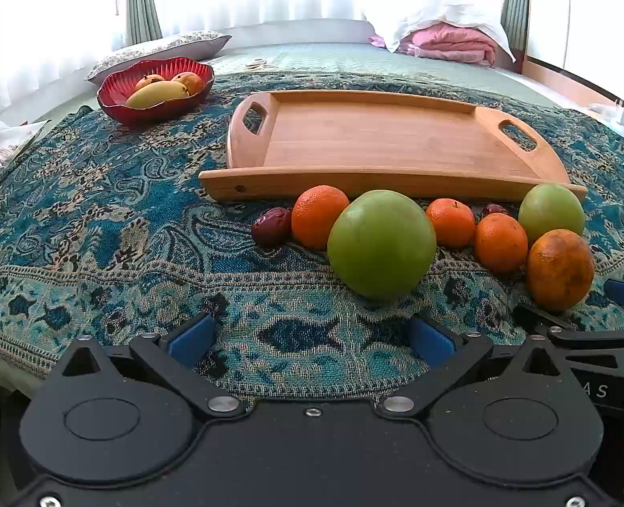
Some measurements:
Query: What's the depth of the surface at (205, 89) in this frame (centimeters)?
Result: Roughly 42.0 centimetres.
Query: Which one is more distant from the lens: the surface at (246, 42) or the surface at (87, 326)?
Result: The surface at (246, 42), it's more distant.
Query: how far away is the surface at (543, 213) from the camera in this shot
(Unit: centimeters)
Result: 16.3 centimetres.
Query: how far away is the surface at (246, 42) from the surface at (280, 423)
(Unit: centimeters)
Result: Best guess: 182.2 centimetres.
Query: Let me know the depth of the surface at (280, 423). (Unit: centimeters)
Result: Roughly 5.5 centimetres from the viewpoint.
Query: Which lies at the greater depth: the surface at (271, 263) or the surface at (440, 337)?
Result: the surface at (271, 263)
